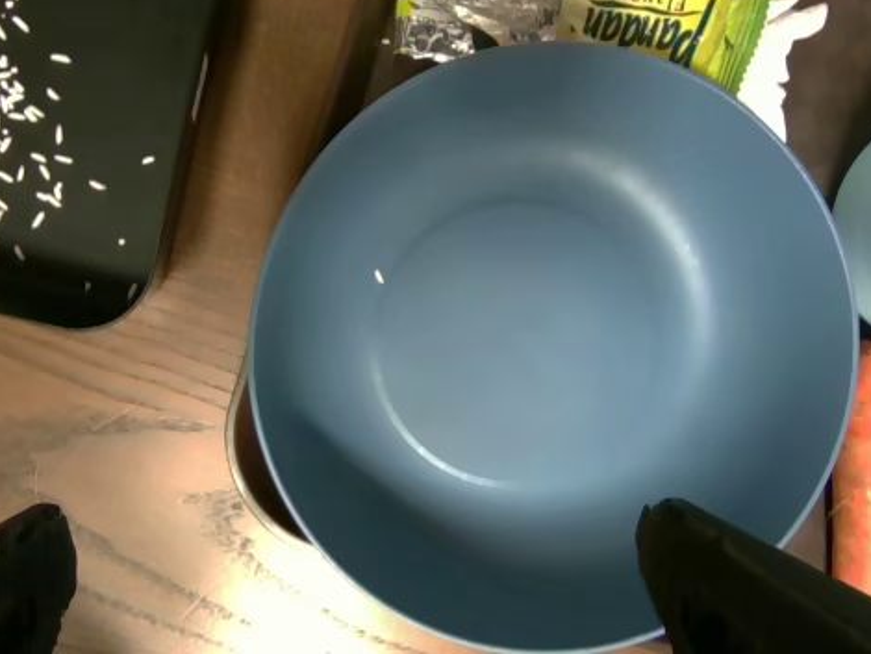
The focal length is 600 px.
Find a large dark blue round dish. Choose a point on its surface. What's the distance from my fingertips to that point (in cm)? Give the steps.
Where the fingertips would meet: at (346, 534), depth ~ 9.5 cm
Large dark blue round dish: at (556, 332), depth ~ 24.2 cm
Forward = object depth - fingertip depth = 24.2 - 9.5 = 14.7 cm
Right of the fingertips ~ 8.3 cm
Down from the fingertips ~ -2.9 cm
Straight-line distance = sqrt(forward**2 + right**2 + down**2) = sqrt(14.7**2 + 8.3**2 + (-2.9)**2) = 17.1 cm
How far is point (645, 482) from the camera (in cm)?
23.8
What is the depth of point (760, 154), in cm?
20.0
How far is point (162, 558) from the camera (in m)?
0.245
